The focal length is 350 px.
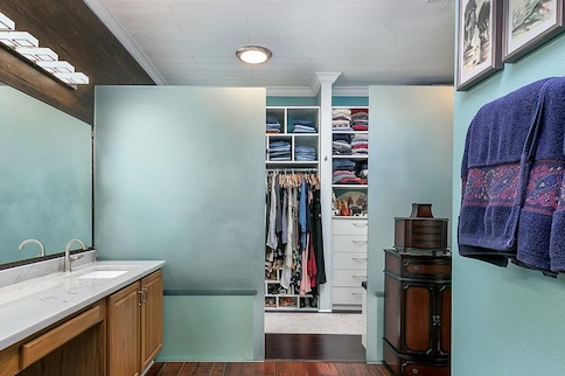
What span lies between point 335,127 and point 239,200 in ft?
6.83

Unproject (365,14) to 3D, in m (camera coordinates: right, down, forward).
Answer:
(0.65, -1.37, 2.94)

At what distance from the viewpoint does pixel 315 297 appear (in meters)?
4.41

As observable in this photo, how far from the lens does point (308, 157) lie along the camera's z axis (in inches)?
178

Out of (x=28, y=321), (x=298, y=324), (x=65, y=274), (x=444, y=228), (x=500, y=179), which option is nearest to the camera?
(x=500, y=179)

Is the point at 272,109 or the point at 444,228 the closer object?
the point at 444,228

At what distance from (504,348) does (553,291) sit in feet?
1.00

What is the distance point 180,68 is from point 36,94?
1.90 metres

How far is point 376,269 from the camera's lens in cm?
302

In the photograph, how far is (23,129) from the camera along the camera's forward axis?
2.00 meters

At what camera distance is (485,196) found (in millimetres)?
1122

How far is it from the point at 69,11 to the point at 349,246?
357 centimetres

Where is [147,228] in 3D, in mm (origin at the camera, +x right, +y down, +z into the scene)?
(-1155, 346, 2915)

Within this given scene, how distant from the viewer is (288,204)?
14.0ft

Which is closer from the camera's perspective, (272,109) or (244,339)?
(244,339)

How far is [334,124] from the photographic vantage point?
459cm

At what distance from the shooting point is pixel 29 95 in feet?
6.78

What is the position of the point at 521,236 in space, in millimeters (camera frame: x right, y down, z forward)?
(606, 126, 929)

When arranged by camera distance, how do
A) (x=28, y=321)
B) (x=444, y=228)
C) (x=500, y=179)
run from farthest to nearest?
(x=444, y=228), (x=28, y=321), (x=500, y=179)

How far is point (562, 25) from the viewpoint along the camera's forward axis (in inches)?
38.1

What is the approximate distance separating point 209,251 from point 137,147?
1.08m

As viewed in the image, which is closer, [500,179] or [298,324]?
[500,179]

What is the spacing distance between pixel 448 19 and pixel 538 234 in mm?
2751
